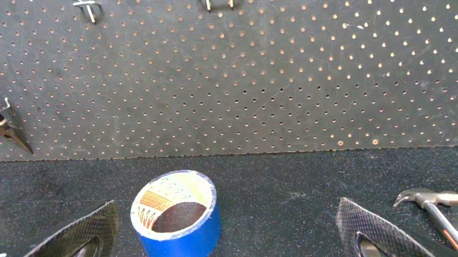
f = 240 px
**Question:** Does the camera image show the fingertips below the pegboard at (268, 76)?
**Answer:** Yes.

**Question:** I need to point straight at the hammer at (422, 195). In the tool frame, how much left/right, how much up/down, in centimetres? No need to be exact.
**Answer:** The in-plane displacement from the gripper axis to the hammer at (422, 195) amounts to 22 centimetres to the right and 12 centimetres down.

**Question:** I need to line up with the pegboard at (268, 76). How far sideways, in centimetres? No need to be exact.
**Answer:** 5 centimetres to the right or so.

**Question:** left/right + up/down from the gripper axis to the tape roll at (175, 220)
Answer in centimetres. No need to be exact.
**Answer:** Shift 7 centimetres to the left and 15 centimetres down.

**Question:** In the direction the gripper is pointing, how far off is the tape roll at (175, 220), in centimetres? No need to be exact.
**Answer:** Still 12 centimetres.

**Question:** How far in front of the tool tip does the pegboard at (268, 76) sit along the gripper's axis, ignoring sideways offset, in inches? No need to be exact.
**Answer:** Approximately 10 inches.

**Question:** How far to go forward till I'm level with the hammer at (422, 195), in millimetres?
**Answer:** About 130 millimetres along the axis.

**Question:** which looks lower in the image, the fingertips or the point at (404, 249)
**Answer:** The point at (404, 249) is lower in the image.

